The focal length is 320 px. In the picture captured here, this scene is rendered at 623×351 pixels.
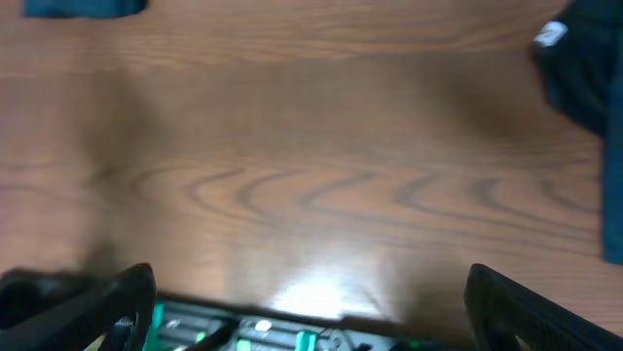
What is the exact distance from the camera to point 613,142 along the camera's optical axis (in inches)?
14.60

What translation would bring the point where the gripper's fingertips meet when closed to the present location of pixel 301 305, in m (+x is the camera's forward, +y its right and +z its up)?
(0.341, -0.010, -0.147)

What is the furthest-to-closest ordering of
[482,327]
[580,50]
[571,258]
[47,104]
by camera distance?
[47,104] > [580,50] > [571,258] > [482,327]

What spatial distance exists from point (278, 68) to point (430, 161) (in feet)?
0.90

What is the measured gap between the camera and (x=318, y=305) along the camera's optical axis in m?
0.43

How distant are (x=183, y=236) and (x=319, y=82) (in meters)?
0.32

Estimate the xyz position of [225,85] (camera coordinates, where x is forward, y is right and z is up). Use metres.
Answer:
(0.530, -0.140, 0.149)

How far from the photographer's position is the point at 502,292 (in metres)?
0.08

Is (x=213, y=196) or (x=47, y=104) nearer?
(x=213, y=196)

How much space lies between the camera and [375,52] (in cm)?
47.4

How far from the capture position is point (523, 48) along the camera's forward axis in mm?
421

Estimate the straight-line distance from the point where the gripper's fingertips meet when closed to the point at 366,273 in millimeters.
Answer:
349

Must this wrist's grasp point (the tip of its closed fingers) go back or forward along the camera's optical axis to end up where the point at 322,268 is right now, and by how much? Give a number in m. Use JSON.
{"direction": "forward", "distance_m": 0.342}

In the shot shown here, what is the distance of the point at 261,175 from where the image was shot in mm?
484

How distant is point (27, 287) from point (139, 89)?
1.251ft

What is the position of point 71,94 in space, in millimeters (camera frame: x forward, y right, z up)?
(618, -468, 158)

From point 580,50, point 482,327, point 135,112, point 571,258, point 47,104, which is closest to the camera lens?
point 482,327

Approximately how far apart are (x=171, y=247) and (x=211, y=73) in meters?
0.30

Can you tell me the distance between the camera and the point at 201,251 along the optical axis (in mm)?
488

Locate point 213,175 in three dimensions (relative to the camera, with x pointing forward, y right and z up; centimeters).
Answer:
(50.5, -15.1, -0.3)

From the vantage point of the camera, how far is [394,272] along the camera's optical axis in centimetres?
41.2

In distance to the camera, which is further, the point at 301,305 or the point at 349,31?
the point at 349,31

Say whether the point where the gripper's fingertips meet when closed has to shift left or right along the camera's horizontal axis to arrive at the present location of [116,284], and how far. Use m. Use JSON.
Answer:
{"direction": "left", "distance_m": 0.049}

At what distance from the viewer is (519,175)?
0.40 meters

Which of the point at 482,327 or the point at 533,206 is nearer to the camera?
the point at 482,327

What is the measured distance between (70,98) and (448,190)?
2.310 feet

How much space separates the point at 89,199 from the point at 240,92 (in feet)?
1.10
